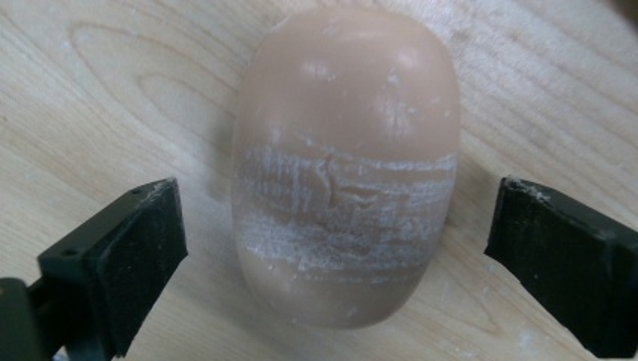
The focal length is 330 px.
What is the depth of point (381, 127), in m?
0.064
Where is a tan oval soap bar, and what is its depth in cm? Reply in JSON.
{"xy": [346, 136], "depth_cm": 6.5}
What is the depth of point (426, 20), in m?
0.086
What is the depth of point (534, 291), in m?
0.078
